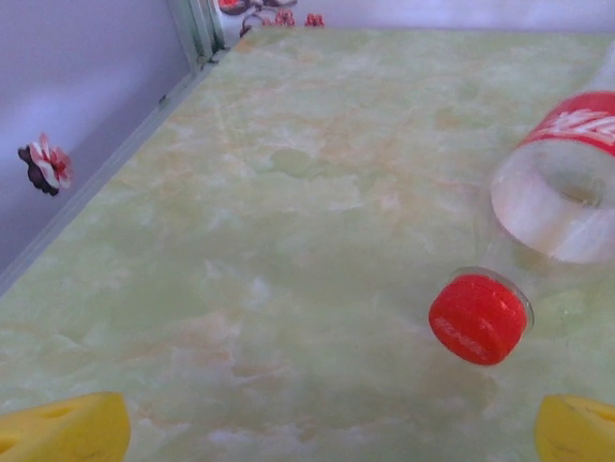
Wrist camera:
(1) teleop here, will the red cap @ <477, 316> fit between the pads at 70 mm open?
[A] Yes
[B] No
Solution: A
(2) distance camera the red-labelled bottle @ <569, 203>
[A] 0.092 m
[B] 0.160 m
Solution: B
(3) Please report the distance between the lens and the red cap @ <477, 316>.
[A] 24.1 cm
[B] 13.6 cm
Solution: B
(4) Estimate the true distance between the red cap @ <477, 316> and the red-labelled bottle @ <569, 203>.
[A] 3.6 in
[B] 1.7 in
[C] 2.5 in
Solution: C
